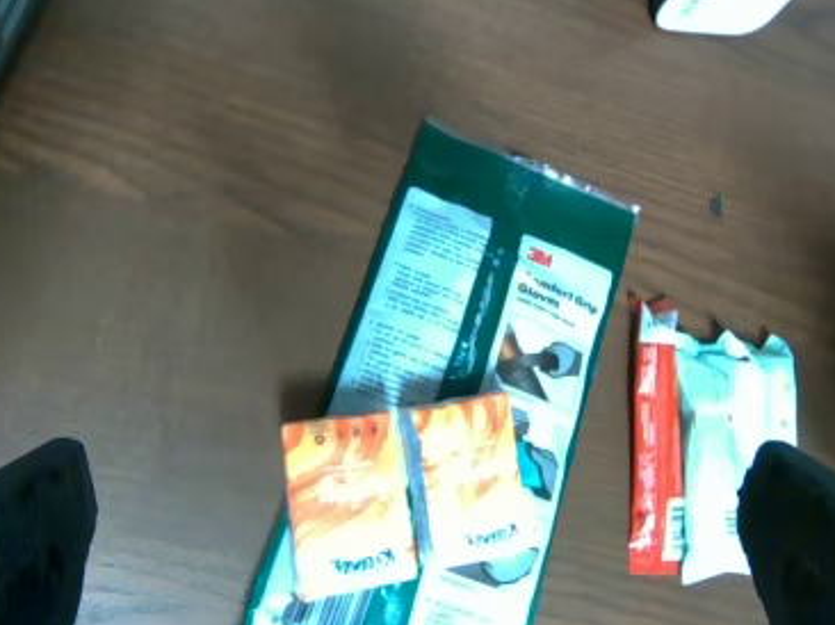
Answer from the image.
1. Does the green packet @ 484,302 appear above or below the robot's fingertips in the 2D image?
Above
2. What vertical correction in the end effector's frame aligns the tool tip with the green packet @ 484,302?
Down 146 mm
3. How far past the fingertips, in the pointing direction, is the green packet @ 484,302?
Approx. 274 mm
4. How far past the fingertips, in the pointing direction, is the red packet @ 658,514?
Approx. 216 mm
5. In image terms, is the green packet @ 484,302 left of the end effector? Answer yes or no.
No
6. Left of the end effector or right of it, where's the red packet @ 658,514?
Right
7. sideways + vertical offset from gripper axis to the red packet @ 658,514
Right 132 mm, down 244 mm
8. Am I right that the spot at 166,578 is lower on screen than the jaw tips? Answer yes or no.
Yes
